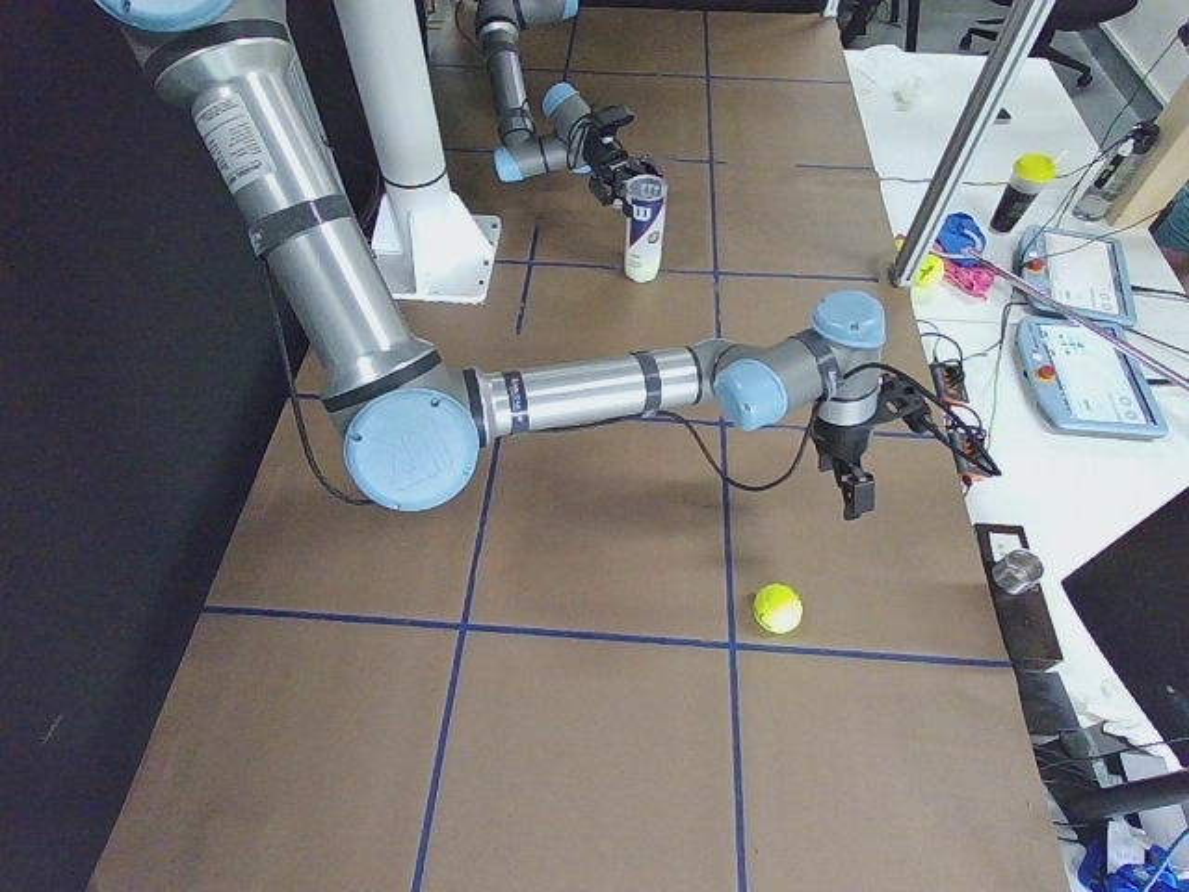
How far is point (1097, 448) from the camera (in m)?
1.327
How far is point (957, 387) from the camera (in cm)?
137.6
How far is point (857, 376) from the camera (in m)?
0.759
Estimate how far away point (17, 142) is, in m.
0.719
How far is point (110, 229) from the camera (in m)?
0.881
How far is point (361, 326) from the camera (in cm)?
60.1
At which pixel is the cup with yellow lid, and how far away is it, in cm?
(1030, 171), 156.1 cm
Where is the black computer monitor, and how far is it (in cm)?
(1134, 595), 88.4 cm
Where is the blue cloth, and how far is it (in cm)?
(961, 233), 167.8 cm
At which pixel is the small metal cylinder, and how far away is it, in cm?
(1015, 573), 108.1 cm
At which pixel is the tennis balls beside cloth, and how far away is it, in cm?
(931, 270), 155.1 cm
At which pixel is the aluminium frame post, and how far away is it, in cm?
(1013, 52), 103.9 cm
